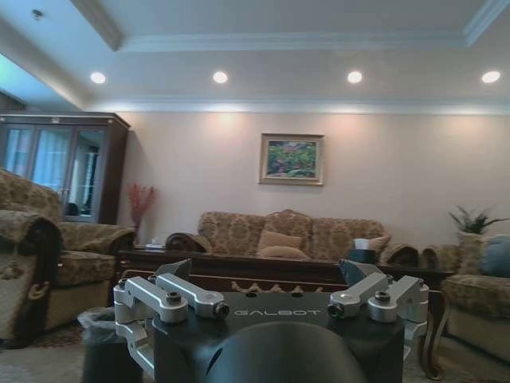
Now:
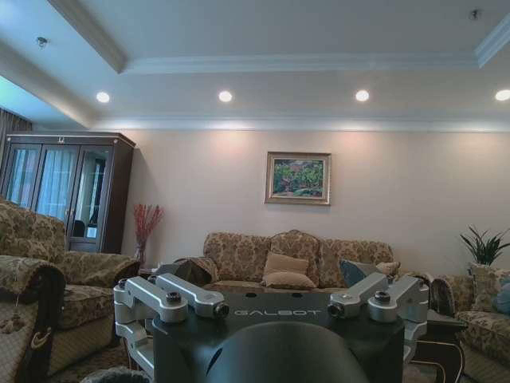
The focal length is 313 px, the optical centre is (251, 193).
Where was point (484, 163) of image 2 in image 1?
[473, 145]
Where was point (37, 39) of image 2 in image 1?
[32, 12]
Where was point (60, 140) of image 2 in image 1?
[55, 120]
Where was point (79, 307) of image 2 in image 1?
[76, 266]
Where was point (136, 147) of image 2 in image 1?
[131, 129]
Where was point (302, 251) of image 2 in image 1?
[295, 229]
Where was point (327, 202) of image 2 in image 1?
[320, 182]
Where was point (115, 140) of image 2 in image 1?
[110, 120]
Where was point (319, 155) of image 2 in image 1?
[312, 137]
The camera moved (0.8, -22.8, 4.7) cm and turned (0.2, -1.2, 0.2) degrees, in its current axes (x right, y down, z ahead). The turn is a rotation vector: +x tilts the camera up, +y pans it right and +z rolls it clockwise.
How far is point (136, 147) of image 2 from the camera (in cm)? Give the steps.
Match in image 1: (131, 129)
Lens distortion: small
Corrected for the turn = (131, 129) rotated by (-0.2, 1.2, -0.2) degrees = (138, 131)
Disparity in y = 131 - 147 = -16 px
Pixels from centre = 131 - 193 = -62 px
Depth = (focal length * move down - pixels from centre * move ahead) / disparity = (313 * (-22.8) - (-62) * 4.7) / (-16) = (-7136.4 - (-291.4)) / (-16) = -6845 / (-16) = 427.8 cm
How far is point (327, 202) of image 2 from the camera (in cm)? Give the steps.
Match in image 1: (320, 182)
Lens distortion: small
Corrected for the turn = (320, 182) rotated by (-0.2, 1.2, -0.2) degrees = (327, 183)
Disparity in y = 183 - 202 = -19 px
Pixels from centre = 183 - 193 = -10 px
Depth = (focal length * move down - pixels from centre * move ahead) / disparity = (313 * (-22.8) - (-10) * 4.7) / (-19) = (-7136.4 - (-47)) / (-19) = -7089.4 / (-19) = 373.1 cm
